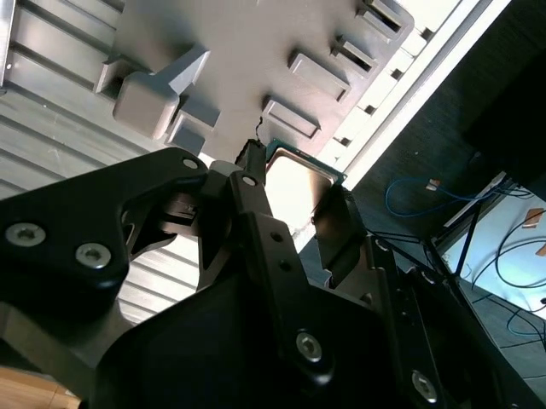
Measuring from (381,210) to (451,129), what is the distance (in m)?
0.415

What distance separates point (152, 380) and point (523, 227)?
5.196ft

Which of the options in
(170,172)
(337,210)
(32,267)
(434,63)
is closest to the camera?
(32,267)

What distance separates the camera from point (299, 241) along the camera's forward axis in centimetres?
42.2

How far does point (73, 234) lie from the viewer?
0.219ft

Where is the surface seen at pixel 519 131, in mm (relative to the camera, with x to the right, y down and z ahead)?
(753, -216, 1015)

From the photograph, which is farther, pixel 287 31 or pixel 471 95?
pixel 471 95

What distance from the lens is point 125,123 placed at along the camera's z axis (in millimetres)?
191

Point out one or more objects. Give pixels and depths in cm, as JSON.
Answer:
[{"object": "cpu", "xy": [299, 183], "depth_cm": 14.7}]

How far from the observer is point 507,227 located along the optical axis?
1.288m

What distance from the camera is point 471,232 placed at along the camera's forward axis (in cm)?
118.8

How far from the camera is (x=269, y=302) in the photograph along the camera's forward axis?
69 millimetres

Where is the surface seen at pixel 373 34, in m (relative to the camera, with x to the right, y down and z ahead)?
(0.088, -0.146, 0.291)

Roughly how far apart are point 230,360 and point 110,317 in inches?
1.00

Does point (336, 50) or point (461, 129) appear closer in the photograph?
point (336, 50)

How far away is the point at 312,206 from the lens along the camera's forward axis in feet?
0.505

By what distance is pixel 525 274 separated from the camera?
56.49 inches

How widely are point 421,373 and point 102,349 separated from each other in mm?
64
